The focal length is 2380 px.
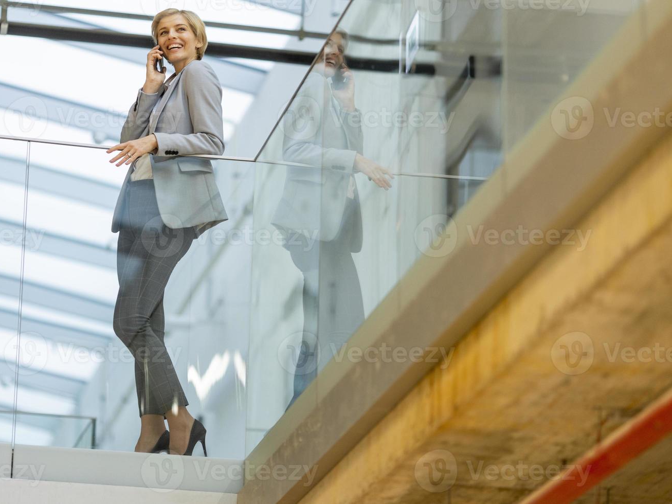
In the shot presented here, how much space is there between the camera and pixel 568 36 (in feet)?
14.8

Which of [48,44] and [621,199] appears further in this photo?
[48,44]

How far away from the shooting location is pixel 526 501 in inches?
204

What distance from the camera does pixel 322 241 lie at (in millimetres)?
7778

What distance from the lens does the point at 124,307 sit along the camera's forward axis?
9012 mm

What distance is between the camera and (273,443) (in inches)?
327

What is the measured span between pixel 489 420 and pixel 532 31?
3.48 ft

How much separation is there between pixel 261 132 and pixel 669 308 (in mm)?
16105

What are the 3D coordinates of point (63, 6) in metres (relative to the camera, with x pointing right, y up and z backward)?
(-2.07, 1.86, -18.06)

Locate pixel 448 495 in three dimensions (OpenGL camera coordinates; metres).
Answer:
(0.31, -0.67, -6.50)

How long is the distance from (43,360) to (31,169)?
0.76 m

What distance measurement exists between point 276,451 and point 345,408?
1.46 metres

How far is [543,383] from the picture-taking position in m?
5.00

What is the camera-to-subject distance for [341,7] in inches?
616

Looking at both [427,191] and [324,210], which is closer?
[427,191]

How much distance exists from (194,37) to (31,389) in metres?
1.56

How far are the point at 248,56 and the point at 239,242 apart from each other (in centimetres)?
913

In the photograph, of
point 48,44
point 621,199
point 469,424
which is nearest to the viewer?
point 621,199

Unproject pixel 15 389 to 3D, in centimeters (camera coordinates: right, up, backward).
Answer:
(-120, -51, -891)

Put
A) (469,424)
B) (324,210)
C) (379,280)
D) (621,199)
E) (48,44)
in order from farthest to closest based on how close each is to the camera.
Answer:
(48,44) > (324,210) > (379,280) > (469,424) > (621,199)

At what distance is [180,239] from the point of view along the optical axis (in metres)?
9.10

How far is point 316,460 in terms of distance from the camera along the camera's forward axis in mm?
7219

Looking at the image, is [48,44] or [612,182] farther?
[48,44]
